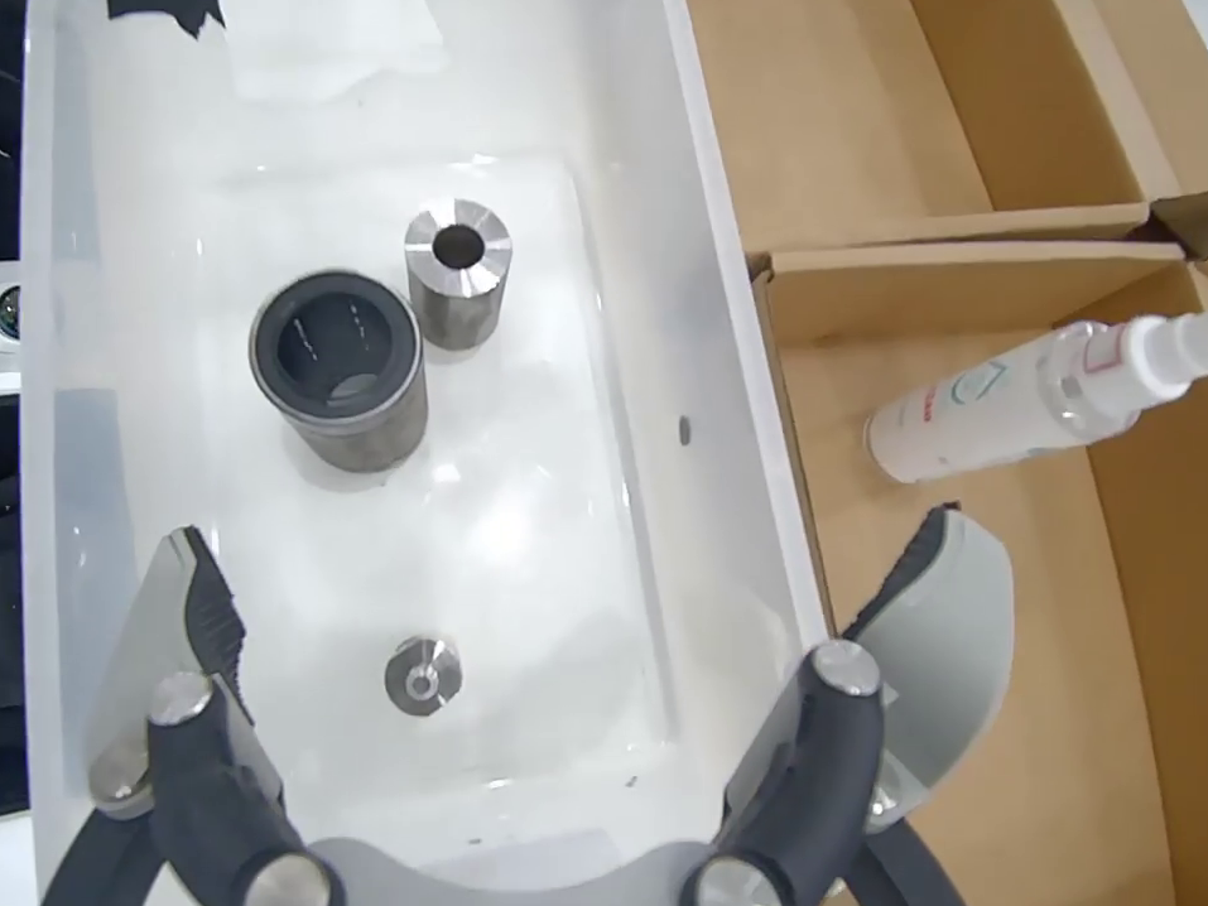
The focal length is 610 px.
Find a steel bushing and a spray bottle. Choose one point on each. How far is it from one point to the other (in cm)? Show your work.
Steel bushing: at (457, 276), depth ~ 21.1 cm
Spray bottle: at (1029, 403), depth ~ 19.5 cm
Gap in the image plane ~ 19.9 cm
Depth gap = 21.1 - 19.5 = 1.6 cm
Distance = sqrt(gap in the image plane**2 + depth gap**2) = sqrt(19.9**2 + 1.6**2) = 20.0 cm
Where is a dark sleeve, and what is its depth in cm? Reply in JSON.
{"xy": [337, 366], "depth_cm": 22.2}
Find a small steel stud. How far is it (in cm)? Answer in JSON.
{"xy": [424, 674], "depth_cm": 19.5}
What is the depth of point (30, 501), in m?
0.14
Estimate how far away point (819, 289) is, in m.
0.23
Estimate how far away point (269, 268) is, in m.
0.26
